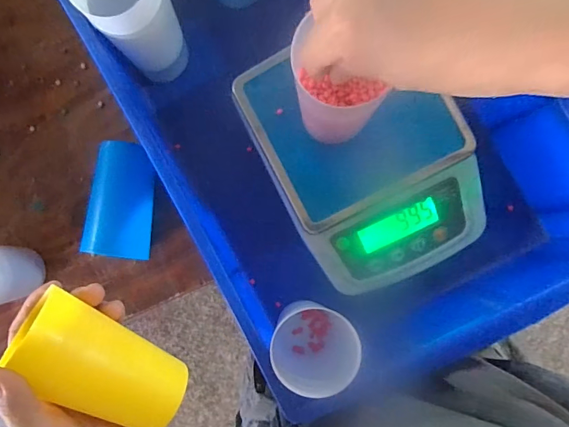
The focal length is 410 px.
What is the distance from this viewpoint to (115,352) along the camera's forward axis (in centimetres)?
24.3

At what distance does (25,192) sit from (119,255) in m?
0.147

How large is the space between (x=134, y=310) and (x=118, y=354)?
166 mm

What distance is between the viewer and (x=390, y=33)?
18.4 centimetres

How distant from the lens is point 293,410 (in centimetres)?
29.4

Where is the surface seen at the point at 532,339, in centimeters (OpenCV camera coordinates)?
(72.6, 38.0, 128.7)

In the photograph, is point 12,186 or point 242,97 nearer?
point 242,97

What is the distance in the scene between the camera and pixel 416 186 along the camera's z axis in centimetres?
35.4

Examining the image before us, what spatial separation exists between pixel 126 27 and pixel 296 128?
0.149 metres

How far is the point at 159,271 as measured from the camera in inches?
16.03

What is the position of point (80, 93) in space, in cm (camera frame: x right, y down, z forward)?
(-21.6, -12.5, 43.0)

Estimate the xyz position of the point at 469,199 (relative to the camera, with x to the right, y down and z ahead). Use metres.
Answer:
(0.151, -0.009, 0.366)

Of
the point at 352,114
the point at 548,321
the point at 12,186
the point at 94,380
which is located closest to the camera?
the point at 94,380

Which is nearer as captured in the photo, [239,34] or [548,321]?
[239,34]

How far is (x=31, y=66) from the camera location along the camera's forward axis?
0.440 metres

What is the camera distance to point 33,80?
436 mm

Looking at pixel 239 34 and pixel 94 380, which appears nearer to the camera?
pixel 94 380

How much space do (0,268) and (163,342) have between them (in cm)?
107.9

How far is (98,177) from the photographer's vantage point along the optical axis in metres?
0.371

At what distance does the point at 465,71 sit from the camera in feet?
0.611

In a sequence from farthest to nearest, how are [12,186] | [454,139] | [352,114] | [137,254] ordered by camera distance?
[12,186], [137,254], [454,139], [352,114]

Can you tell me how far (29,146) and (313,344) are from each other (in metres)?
0.363

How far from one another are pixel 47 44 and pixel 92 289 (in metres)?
0.329
